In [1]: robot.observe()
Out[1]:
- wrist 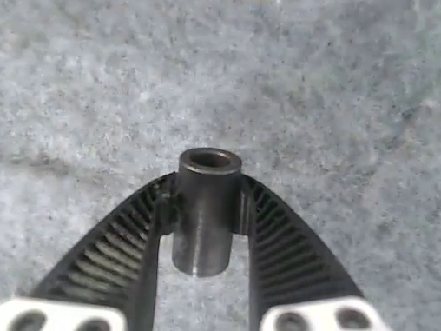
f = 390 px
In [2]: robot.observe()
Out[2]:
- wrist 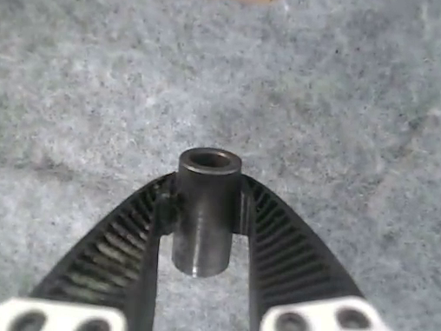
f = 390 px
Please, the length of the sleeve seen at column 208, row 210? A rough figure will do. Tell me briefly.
close to 39mm
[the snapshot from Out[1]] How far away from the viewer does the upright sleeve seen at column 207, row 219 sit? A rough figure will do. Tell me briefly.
Maybe 114mm.
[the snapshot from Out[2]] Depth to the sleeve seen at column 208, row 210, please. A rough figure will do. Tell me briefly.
Somewhere near 114mm.
